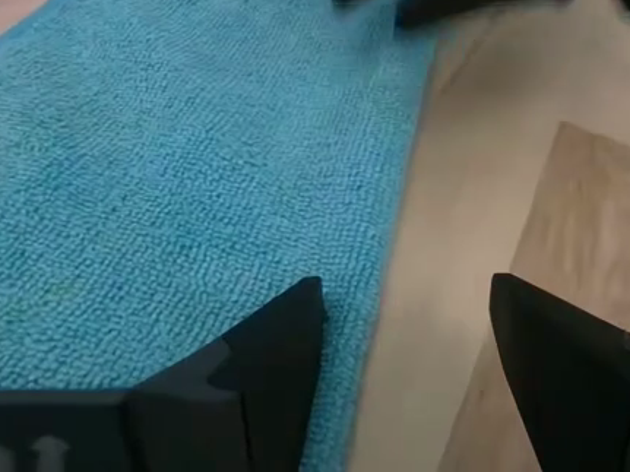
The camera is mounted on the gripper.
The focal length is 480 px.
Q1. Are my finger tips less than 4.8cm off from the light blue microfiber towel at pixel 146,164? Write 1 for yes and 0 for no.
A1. 0

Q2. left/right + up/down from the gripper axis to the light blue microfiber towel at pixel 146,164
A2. left: 7.1cm, up: 2.3cm

